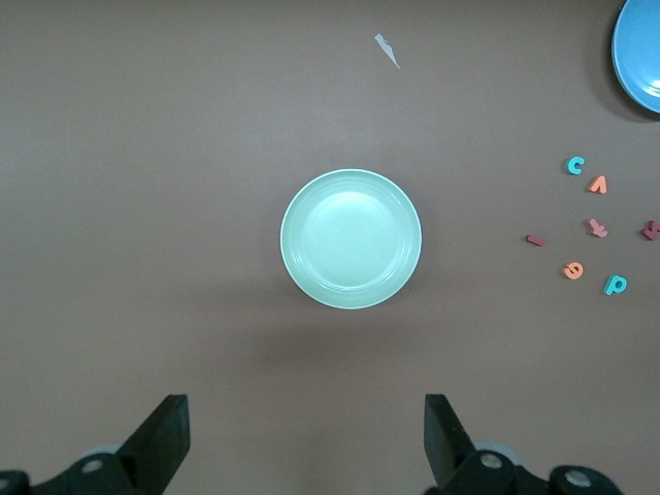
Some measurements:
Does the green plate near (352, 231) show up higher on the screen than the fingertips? yes
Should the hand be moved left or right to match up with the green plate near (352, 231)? right
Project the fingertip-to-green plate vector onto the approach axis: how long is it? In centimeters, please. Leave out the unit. 42.0
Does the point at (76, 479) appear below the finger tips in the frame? yes
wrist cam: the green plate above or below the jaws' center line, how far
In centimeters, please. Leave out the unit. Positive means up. 5.5
